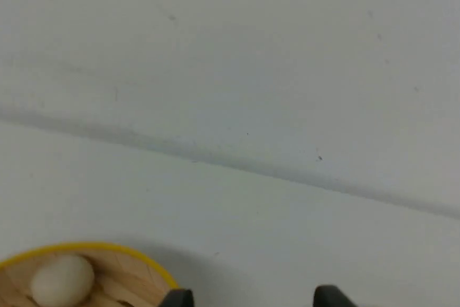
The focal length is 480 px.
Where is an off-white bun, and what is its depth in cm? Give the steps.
Location: (61, 284)
Edge pixels: (30, 282), (93, 282)
Size in pixels = 93 − 30 = 63 px
Physical size ≈ 5.3 cm
Depth = focal length × physical size ÷ size in pixels = 480 × 5.3 ÷ 63 = 40.4 cm
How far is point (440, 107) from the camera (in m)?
0.436
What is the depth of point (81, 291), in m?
0.421
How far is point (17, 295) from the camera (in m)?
0.428
